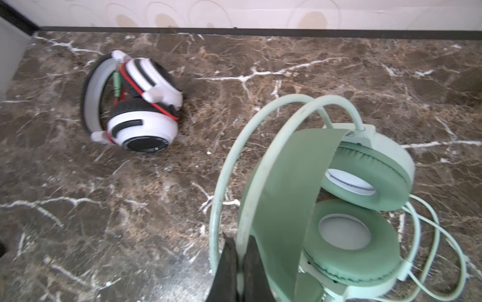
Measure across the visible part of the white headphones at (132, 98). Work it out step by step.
Real size ~ 13.1 cm
Edge pixels: (121, 146), (143, 57)
Size in pixels = sqrt((143 - 121)**2 + (146 - 57)**2) = 92 px
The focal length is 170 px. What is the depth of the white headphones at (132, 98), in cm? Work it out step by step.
Depth = focal length * real size / size in pixels = 170 * 13.1 / 92 = 24.2 cm
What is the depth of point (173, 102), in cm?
28.0
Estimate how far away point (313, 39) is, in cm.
32.5
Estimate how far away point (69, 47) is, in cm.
42.7
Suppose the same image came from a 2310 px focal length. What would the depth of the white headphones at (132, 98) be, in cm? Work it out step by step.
Depth = focal length * real size / size in pixels = 2310 * 13.1 / 92 = 328.9 cm
